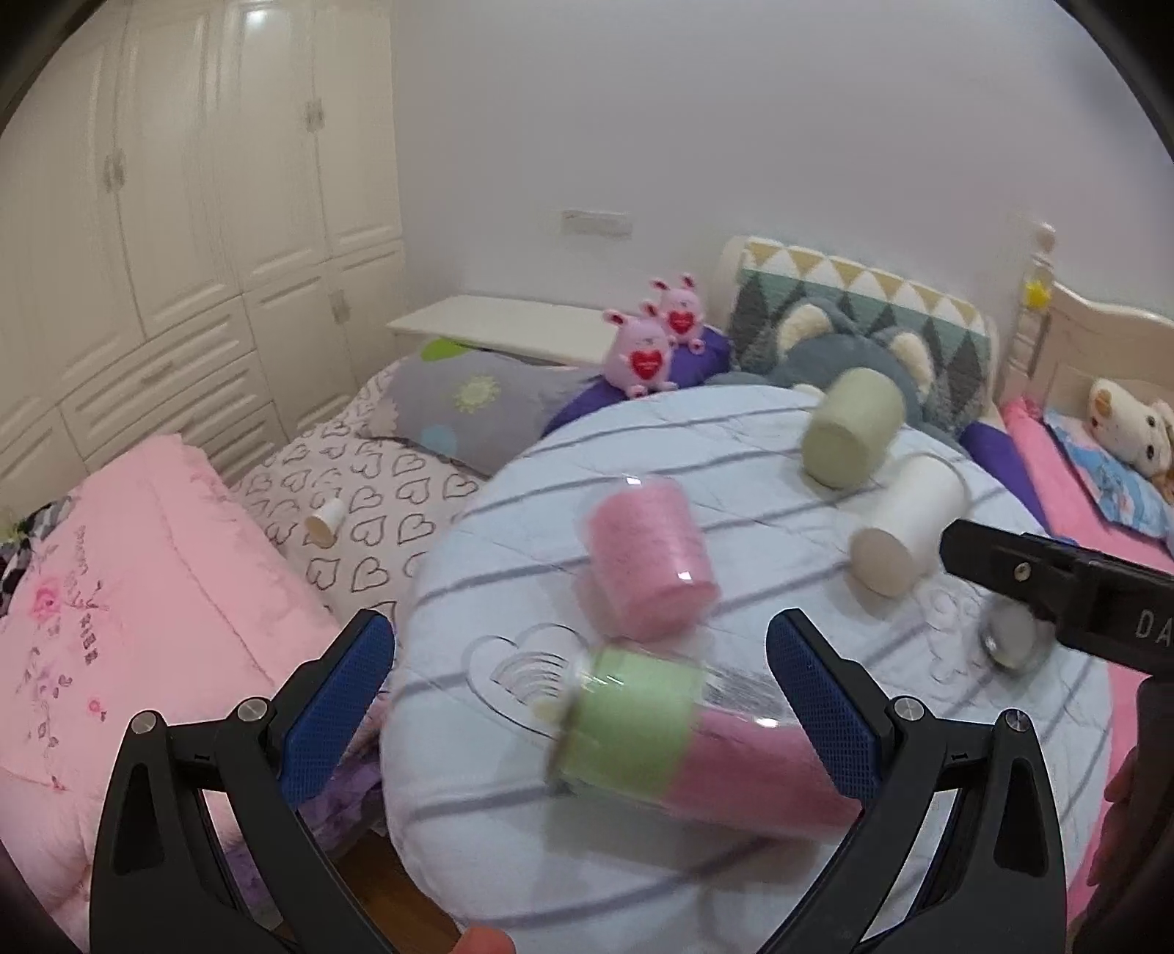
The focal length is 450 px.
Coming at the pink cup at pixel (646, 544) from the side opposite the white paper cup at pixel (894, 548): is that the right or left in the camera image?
left
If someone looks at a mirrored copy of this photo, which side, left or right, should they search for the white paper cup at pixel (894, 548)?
left
